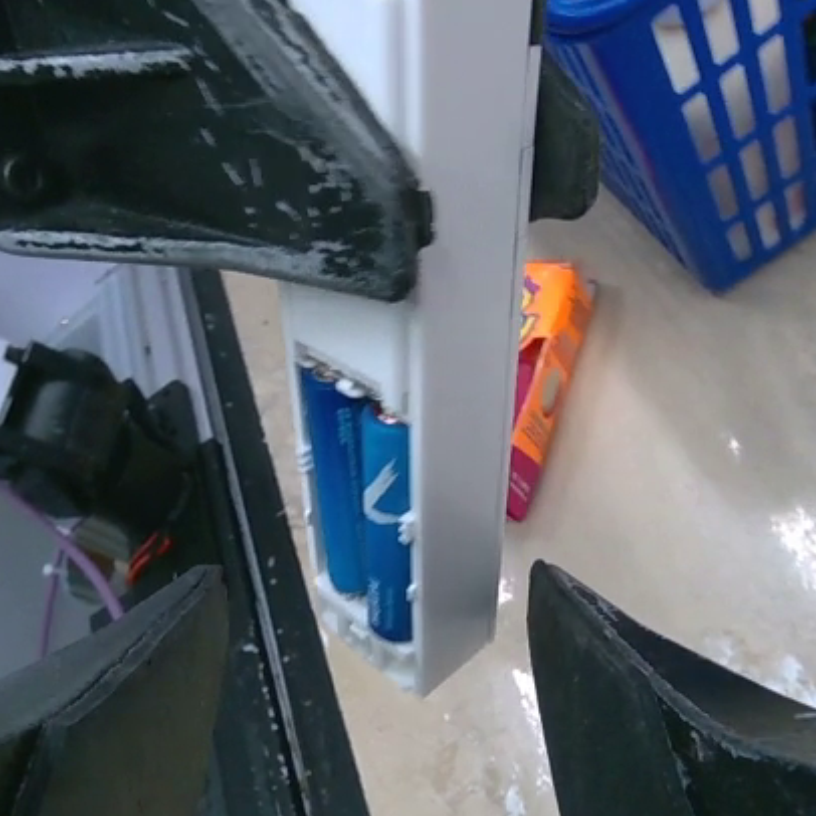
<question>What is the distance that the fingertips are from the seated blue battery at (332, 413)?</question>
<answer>4.3 cm</answer>
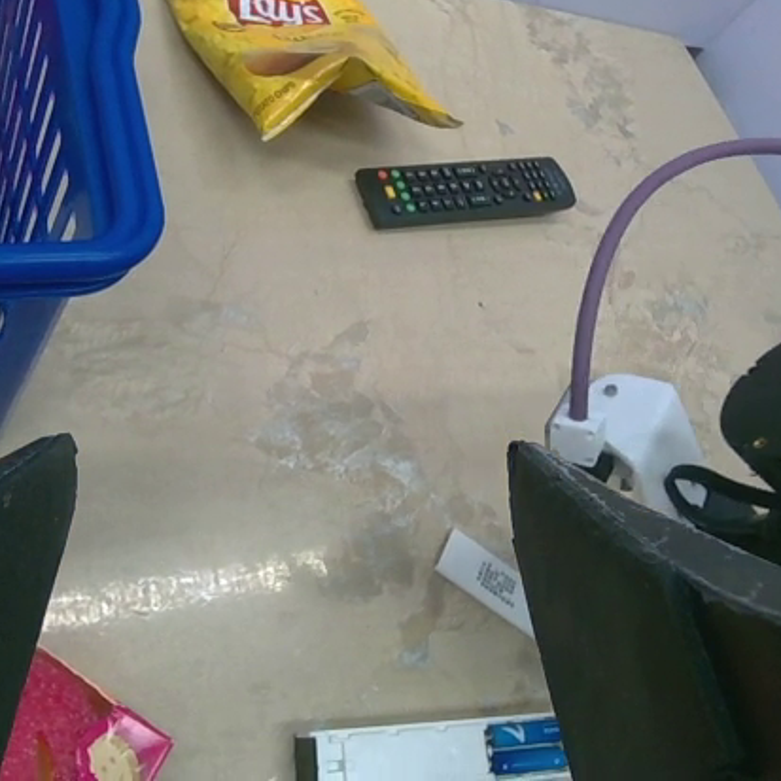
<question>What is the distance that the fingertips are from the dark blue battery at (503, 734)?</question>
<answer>28.7 cm</answer>
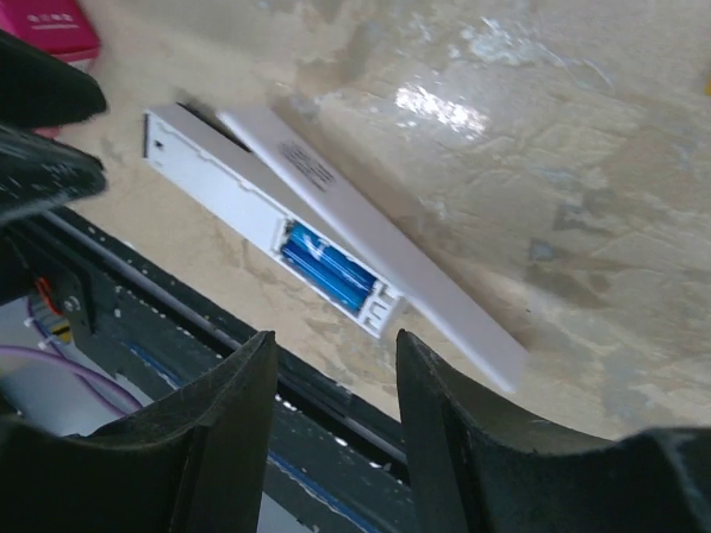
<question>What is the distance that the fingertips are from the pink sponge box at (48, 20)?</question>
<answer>22.6 cm</answer>
